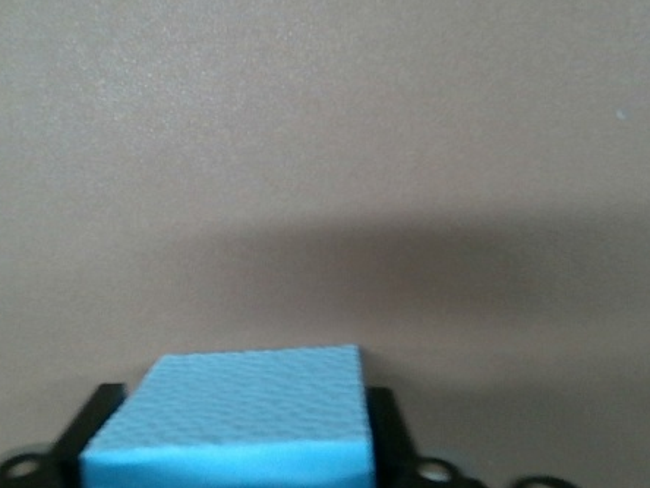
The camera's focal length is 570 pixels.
> The spot at x=78, y=424 — depth, in cm? Round it. Tell me briefly.
Somewhere near 13cm.
> Find the blue block. Give the pixel, then the depth in cm.
x=240, y=438, 12cm
> Need depth of the spot at x=28, y=337 from the camera. (in cm) Round it. Tell me briefly.
17cm from the camera.
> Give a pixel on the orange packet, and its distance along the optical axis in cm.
No orange packet in view, so I can't say.
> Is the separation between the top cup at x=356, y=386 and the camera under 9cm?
I can't spot any top cup.
